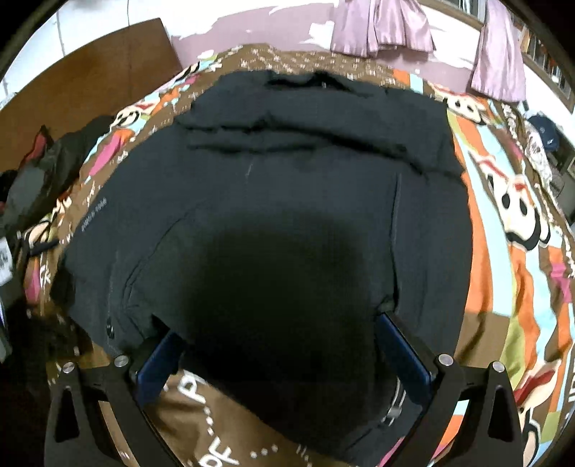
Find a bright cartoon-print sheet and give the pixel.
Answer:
[510,215]

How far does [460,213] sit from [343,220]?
155mm

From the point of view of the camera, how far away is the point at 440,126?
0.864ft

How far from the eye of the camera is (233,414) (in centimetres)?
12.1

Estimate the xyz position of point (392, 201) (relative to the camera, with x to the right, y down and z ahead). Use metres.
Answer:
(0.100, -0.045, 0.181)

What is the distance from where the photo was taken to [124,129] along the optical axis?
0.487 meters

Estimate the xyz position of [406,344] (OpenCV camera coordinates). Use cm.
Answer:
(5.3, 4.1, 7.8)

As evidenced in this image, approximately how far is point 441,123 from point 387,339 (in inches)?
15.47

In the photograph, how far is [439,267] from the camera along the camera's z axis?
0.532 ft

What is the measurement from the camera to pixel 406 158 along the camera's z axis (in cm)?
21.7

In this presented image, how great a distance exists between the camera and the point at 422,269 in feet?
0.520

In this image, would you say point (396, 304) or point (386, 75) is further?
point (386, 75)

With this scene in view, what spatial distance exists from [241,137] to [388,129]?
20.5cm

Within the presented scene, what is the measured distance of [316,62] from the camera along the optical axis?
670 millimetres

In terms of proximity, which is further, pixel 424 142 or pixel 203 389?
pixel 424 142

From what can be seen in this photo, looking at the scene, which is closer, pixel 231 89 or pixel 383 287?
pixel 383 287

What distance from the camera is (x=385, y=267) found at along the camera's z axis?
15.3 centimetres

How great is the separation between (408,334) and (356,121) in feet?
0.825
